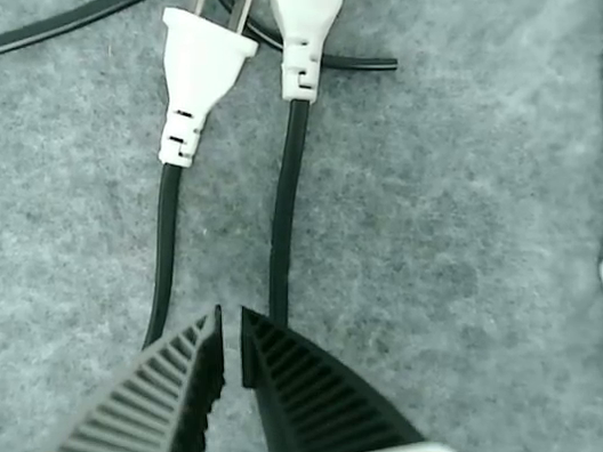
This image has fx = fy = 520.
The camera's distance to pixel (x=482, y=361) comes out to 0.13 m.
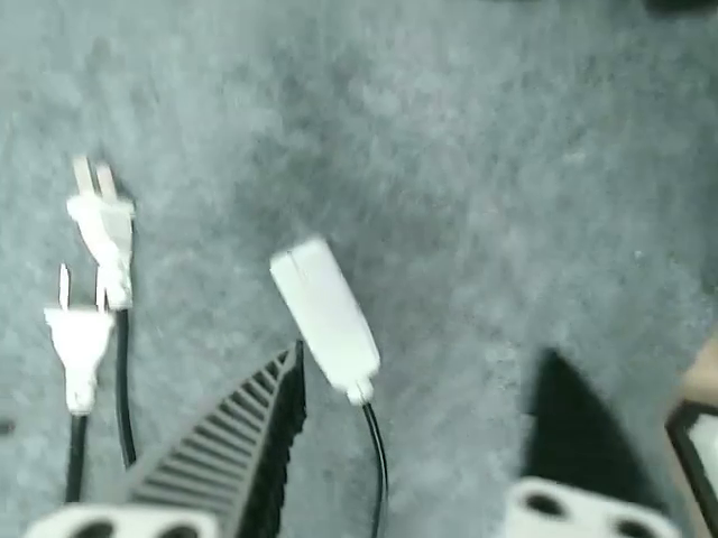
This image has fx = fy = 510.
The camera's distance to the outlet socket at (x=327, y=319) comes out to 0.18 m.
